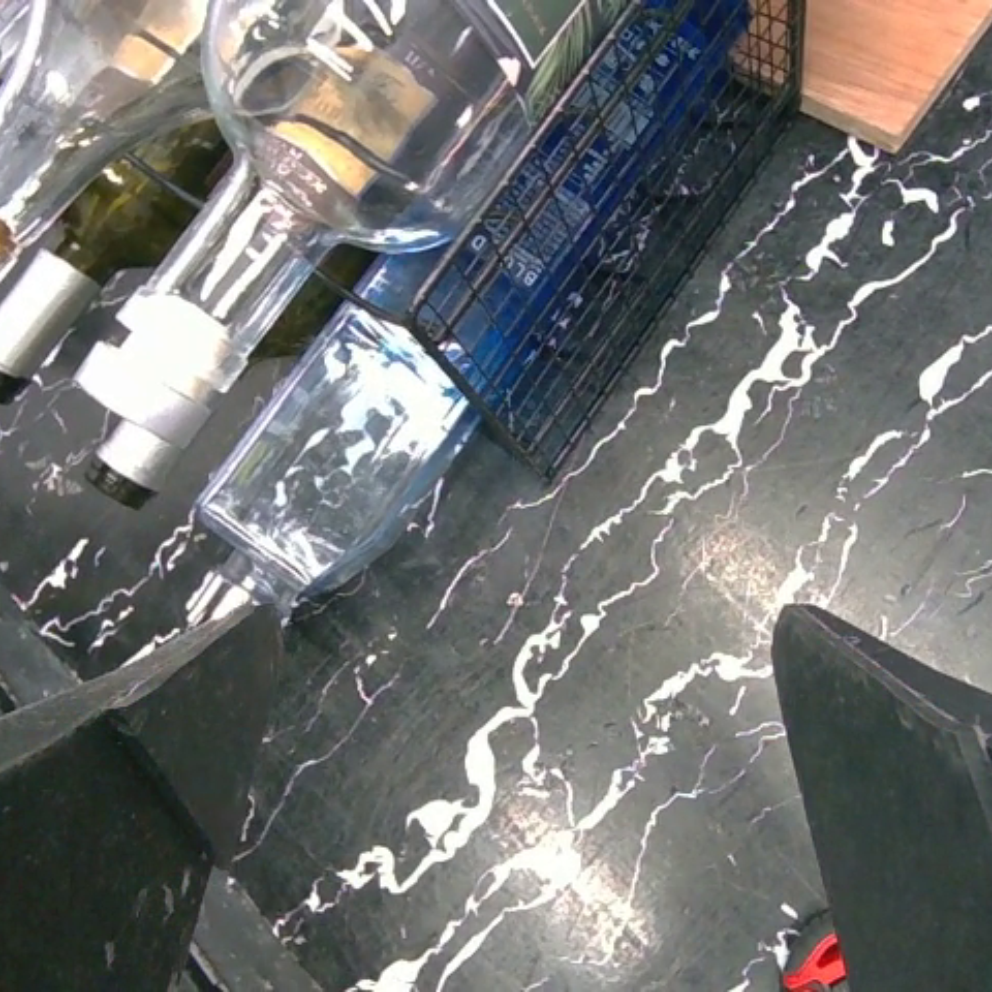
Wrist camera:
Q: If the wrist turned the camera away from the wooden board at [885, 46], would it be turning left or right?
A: left
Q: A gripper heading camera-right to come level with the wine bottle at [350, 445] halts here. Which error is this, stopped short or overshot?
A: overshot
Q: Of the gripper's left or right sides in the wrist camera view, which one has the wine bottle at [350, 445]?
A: left
